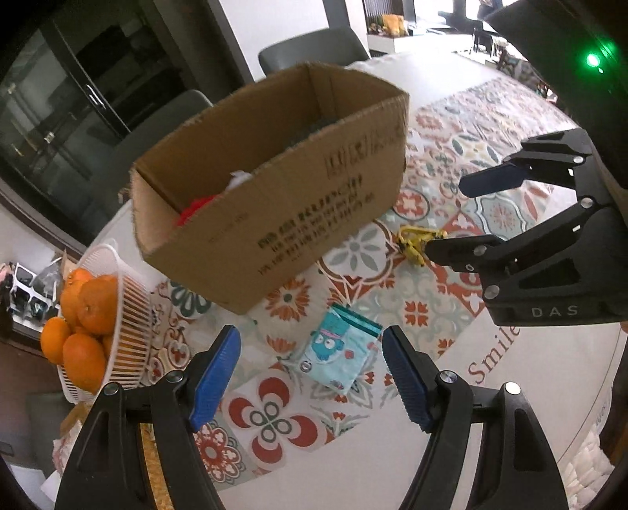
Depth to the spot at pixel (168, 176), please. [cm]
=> 22.3 cm.
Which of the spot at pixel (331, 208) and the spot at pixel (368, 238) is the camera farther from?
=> The spot at pixel (368, 238).
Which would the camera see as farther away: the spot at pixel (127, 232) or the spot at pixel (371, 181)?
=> The spot at pixel (127, 232).
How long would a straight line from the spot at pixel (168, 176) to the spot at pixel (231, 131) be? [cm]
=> 8.7 cm.
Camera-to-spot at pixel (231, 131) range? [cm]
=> 23.0 cm.
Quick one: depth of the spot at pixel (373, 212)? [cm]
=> 25.4 cm.
